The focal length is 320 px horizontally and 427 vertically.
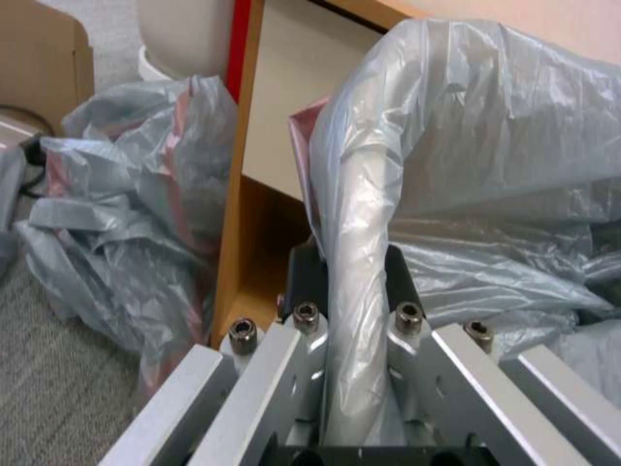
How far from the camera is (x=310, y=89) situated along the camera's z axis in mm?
303

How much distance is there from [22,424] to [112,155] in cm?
26.3

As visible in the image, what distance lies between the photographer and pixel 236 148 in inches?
13.55

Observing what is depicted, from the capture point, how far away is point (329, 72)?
11.55 inches

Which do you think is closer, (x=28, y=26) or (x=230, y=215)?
(x=230, y=215)

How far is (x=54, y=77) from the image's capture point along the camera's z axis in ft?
2.181

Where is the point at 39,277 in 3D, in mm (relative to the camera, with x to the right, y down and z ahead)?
(-358, 42, 414)

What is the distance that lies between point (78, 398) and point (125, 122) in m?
0.419

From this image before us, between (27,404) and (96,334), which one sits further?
(96,334)

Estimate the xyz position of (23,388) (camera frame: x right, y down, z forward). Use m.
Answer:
(-0.355, 0.142, 0.389)

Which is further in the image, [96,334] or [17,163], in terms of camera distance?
[17,163]

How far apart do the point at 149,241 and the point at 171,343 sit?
12.1 cm

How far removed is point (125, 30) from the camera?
131.9 centimetres

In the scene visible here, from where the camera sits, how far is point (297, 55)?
29.3 cm

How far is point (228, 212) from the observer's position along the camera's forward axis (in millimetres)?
378

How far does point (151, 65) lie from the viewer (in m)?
0.923

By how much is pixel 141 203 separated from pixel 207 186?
8.7cm
